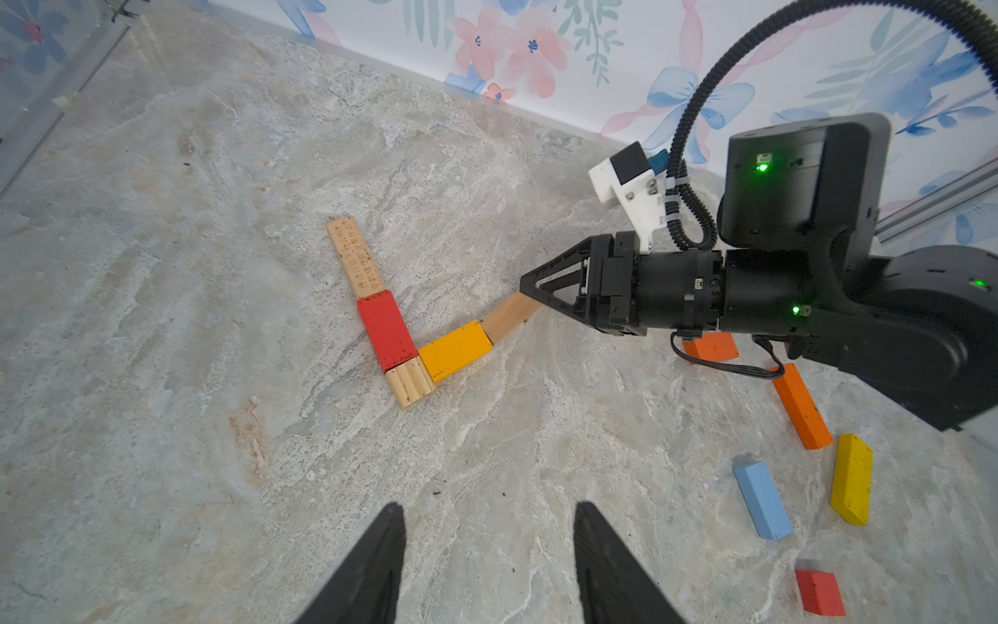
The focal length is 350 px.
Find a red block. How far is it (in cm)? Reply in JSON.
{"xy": [379, 310], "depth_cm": 28.9}
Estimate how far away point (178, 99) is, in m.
0.322
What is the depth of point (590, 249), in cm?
27.1
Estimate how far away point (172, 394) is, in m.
0.239
